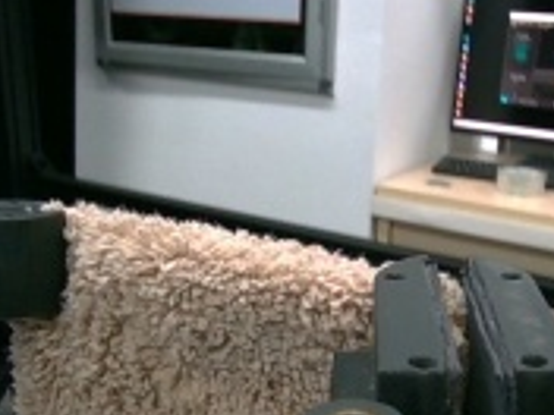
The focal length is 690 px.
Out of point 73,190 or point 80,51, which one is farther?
point 80,51

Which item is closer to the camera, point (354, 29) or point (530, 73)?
point (354, 29)

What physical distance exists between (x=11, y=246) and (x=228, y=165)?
144.6cm

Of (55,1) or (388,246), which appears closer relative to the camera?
(388,246)

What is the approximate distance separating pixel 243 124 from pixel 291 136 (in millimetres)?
123

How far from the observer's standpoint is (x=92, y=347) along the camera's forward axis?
0.519 feet

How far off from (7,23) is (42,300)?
1455 millimetres

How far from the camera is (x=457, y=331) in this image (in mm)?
98

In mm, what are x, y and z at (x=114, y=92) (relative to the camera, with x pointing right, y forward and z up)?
(-376, 1749, 270)

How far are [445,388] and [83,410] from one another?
11.4cm

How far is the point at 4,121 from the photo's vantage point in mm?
1519

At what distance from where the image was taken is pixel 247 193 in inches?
62.56

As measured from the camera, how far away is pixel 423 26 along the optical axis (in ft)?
4.906

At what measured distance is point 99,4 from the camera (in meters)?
1.698

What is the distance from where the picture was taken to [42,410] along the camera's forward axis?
0.170 meters

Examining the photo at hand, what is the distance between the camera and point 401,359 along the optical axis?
3.06 inches

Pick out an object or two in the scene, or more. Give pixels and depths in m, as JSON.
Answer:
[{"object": "towel", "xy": [174, 366], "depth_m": 0.150}]

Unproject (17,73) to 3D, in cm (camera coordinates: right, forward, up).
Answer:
(-51.6, 151.8, 26.7)
